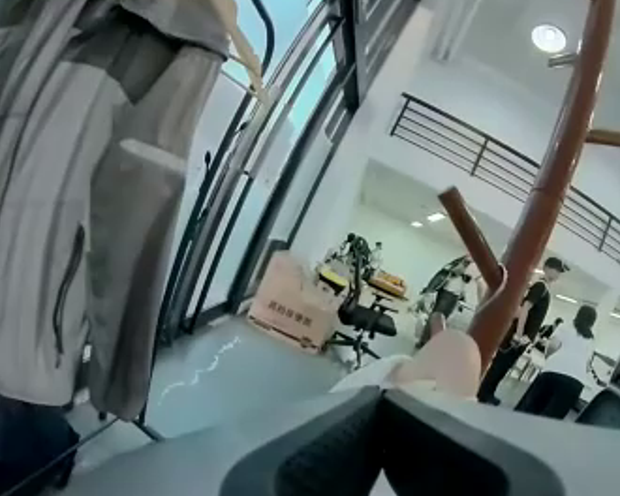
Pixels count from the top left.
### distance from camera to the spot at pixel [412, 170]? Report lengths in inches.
around 165.4 inches

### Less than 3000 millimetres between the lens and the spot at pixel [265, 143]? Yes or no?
yes

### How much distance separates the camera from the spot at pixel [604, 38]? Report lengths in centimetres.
around 15.8 centimetres

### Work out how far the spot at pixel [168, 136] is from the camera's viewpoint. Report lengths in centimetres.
around 37.8 centimetres

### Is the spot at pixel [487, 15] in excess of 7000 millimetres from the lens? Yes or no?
no

